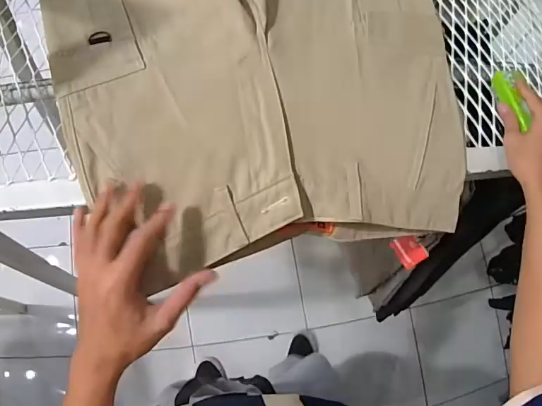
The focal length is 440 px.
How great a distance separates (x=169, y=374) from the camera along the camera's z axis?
136.3cm

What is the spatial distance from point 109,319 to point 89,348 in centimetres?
3.8

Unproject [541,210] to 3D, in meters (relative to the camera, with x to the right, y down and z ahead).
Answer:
(0.303, 0.012, 0.420)

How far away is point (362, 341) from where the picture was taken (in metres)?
1.46

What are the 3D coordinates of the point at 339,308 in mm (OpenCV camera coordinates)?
(240, 375, 1503)

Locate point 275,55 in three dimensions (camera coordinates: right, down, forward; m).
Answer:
(0.006, -0.172, 0.492)

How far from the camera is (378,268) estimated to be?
952 mm

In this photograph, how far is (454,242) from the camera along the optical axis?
2.480ft

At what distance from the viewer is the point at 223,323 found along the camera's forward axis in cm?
146.1

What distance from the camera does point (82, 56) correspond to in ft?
1.50

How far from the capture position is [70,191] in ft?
1.38

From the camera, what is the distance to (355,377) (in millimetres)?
1428

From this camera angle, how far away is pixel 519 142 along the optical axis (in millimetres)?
460

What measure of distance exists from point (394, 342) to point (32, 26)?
1.45 meters
